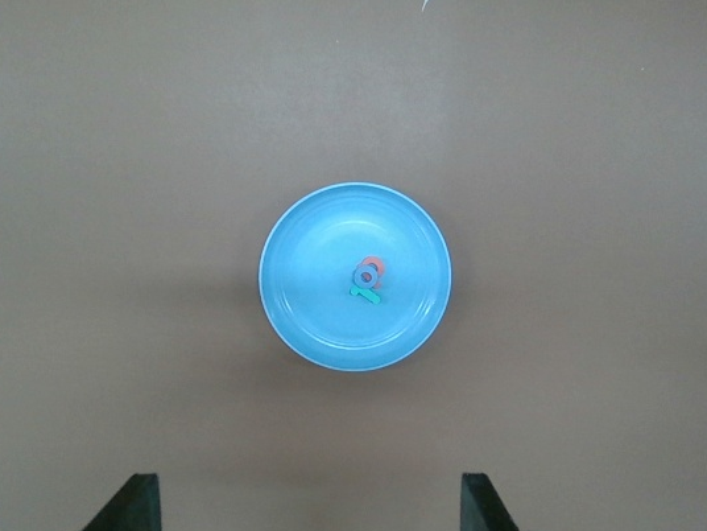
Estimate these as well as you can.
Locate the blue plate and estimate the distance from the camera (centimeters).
x=315, y=251, 54.0 cm
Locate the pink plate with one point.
not in this picture
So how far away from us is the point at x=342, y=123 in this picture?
52.4 cm
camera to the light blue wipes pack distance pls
no light blue wipes pack in view
